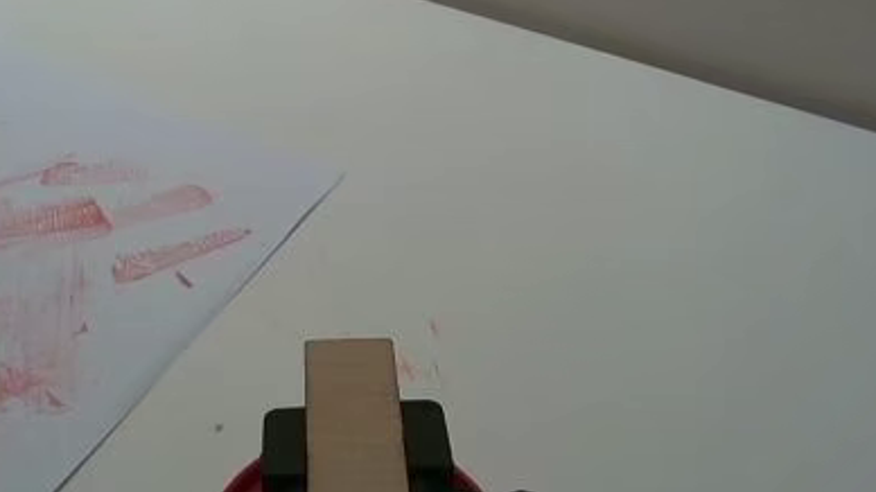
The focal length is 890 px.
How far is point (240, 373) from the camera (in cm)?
22.1
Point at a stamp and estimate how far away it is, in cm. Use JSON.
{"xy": [353, 452], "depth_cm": 15.0}
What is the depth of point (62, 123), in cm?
29.4
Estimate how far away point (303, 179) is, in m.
0.278
